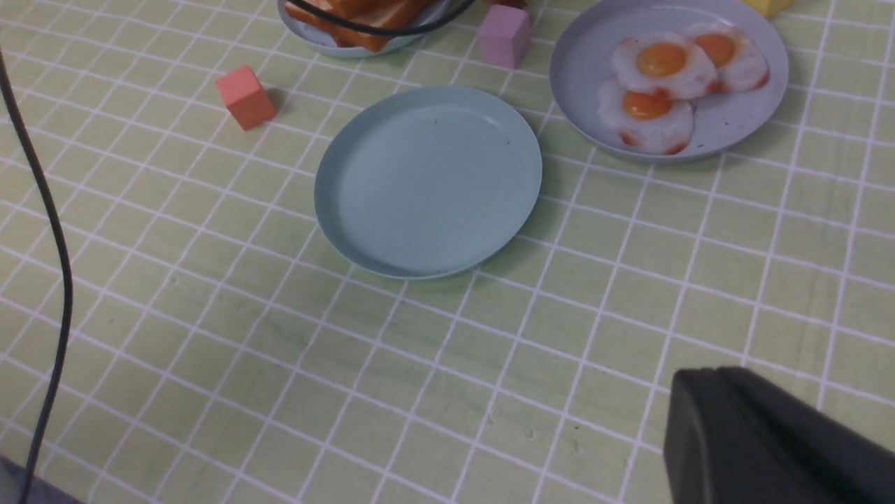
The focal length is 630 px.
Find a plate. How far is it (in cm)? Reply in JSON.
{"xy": [427, 184], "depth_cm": 52.6}
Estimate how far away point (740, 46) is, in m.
0.531
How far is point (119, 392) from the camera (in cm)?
48.4
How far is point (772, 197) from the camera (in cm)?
47.0
